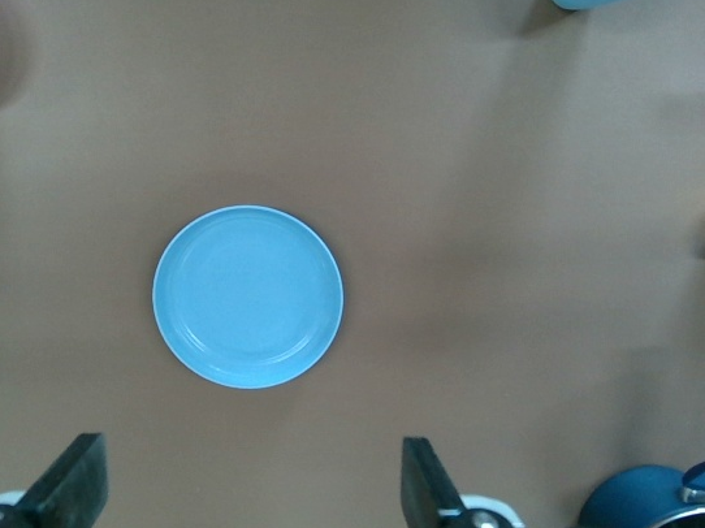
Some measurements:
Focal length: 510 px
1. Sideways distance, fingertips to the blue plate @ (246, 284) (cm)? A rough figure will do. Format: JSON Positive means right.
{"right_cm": -3}
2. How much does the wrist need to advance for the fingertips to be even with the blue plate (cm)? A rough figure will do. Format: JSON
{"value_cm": 38}
